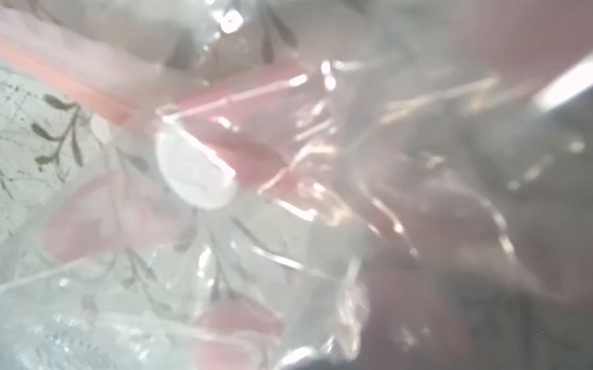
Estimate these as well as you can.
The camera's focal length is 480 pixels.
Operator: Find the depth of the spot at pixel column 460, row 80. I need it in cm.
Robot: 6.0 centimeters
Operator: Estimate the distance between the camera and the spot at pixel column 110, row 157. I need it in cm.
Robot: 10.5 centimeters
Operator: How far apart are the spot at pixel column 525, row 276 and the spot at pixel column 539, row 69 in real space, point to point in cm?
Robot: 2.6 centimeters
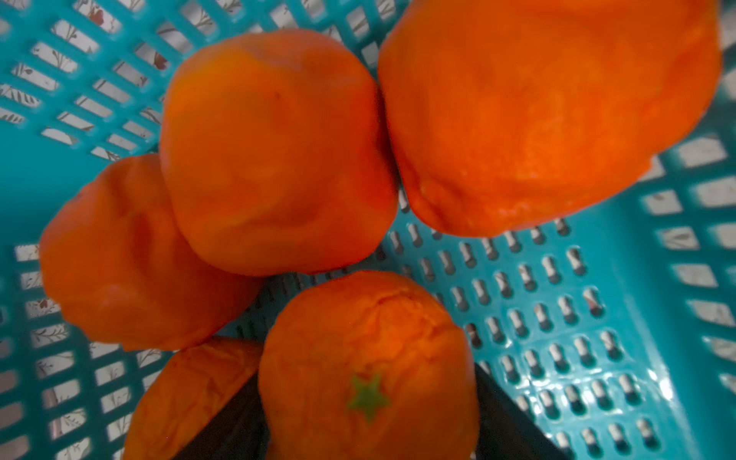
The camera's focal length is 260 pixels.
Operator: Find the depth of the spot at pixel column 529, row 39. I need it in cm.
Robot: 4.7 centimeters
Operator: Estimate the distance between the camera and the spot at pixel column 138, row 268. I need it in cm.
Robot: 7.3 centimeters
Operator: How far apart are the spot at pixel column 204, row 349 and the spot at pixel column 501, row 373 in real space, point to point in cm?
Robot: 11.7 centimeters
